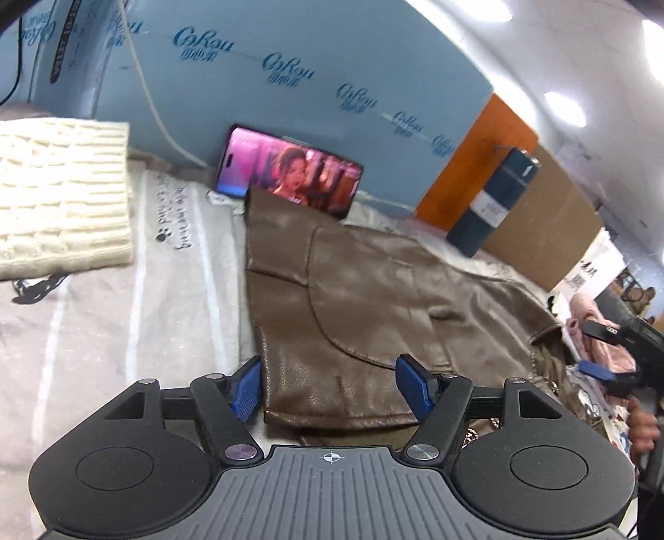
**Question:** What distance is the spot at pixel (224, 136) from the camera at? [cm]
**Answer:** The estimated depth of the spot at pixel (224, 136) from the camera is 26.1 cm.

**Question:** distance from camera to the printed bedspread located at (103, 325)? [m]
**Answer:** The distance between the lens and the printed bedspread located at (103, 325) is 0.126 m.

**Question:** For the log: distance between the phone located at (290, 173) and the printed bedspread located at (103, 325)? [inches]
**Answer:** The actual distance between the phone located at (290, 173) and the printed bedspread located at (103, 325) is close to 9.1 in.

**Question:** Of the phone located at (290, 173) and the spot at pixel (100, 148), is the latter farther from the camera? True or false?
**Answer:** False.

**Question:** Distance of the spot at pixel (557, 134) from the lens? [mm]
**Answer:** Looking through the camera, the spot at pixel (557, 134) is about 4161 mm away.

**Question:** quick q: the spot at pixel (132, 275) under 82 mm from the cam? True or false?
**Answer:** False.

